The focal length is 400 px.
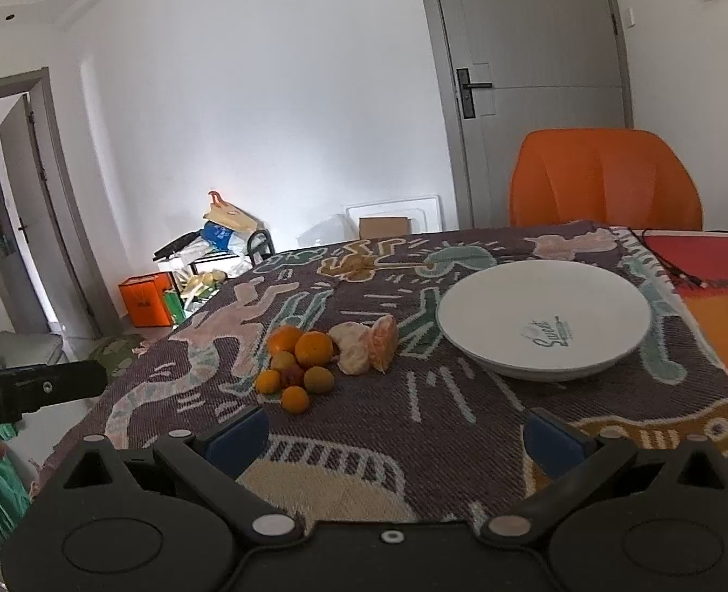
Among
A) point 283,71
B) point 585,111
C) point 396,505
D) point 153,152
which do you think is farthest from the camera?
point 153,152

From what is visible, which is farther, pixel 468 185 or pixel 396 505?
pixel 468 185

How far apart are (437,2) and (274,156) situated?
3.666 feet

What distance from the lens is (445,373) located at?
350 millimetres

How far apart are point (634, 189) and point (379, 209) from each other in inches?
51.70

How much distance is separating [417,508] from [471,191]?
174.8cm

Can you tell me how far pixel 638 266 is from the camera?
419mm

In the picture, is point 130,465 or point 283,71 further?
point 283,71

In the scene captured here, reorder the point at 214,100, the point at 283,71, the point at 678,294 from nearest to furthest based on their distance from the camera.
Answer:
the point at 678,294
the point at 283,71
the point at 214,100

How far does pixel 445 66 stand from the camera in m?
1.562

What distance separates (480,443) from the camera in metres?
0.267

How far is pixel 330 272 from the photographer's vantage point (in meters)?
0.624

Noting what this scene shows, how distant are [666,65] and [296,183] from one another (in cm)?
179.3

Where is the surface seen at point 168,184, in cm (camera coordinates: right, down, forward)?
(-121.1, -68.9, 221.0)

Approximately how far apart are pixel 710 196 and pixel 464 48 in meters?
1.186

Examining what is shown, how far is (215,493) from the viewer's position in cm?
6.3

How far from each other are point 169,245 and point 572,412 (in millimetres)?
2320

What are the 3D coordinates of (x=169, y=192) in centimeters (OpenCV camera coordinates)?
(-120.9, -64.2, 223.3)

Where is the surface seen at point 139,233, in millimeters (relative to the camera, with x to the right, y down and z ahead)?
(-1539, -434, 2432)

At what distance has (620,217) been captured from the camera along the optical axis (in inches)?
31.02

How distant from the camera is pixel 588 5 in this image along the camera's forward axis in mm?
1235

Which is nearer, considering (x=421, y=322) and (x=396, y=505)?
(x=396, y=505)

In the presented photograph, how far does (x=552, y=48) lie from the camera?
4.562ft
